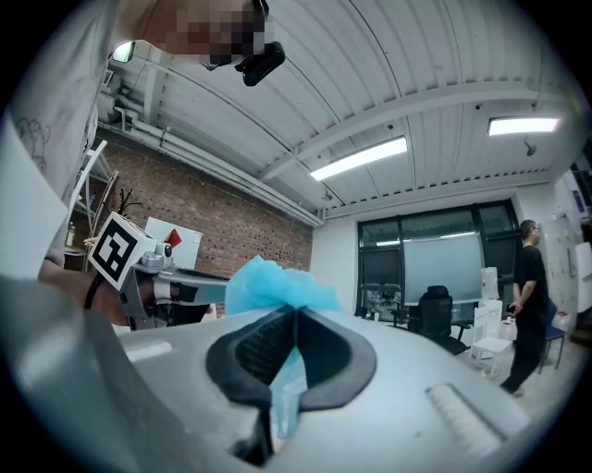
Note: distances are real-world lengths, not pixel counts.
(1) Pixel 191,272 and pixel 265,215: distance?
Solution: Approximately 2.53 metres.
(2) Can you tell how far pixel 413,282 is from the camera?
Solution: Estimated at 2.20 metres.
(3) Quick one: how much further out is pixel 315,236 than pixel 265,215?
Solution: Depth difference is 1.04 metres.
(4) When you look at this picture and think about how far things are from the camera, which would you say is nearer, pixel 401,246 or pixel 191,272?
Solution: Pixel 191,272 is in front.
